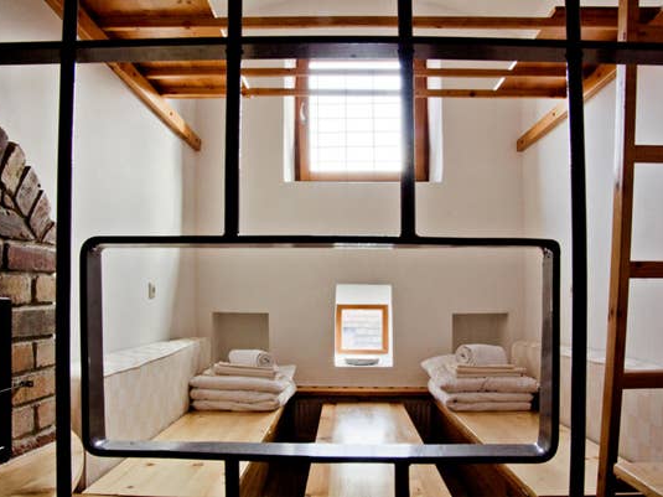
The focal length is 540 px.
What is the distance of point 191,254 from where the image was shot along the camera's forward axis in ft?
11.8

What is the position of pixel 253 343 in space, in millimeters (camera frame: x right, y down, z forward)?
(-544, 665, 3780)

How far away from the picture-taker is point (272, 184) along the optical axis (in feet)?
12.0

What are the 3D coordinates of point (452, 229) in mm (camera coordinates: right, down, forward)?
(811, -124, 3613)

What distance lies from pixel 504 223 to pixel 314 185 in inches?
51.4

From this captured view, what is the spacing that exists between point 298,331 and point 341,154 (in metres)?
1.27

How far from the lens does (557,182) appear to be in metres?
3.11

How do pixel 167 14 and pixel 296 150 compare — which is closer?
pixel 167 14

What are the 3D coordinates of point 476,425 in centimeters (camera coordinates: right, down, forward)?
(69, 85, 258)

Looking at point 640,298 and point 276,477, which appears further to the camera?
point 276,477

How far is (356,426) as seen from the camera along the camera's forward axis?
279 cm

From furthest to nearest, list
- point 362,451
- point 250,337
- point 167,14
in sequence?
point 250,337 → point 167,14 → point 362,451

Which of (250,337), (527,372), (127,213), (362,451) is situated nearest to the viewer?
(362,451)

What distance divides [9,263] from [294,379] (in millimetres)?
2352

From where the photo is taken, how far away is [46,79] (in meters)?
1.86

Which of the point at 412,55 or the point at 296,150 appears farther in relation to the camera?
the point at 296,150

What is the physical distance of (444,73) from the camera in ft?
8.61

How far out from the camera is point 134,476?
6.21 ft

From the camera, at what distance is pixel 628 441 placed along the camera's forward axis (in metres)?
2.02

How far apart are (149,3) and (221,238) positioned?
69.1 inches

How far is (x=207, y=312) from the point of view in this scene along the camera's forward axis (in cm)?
363

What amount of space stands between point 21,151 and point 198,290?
2.10 meters

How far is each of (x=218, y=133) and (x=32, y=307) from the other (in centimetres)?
234
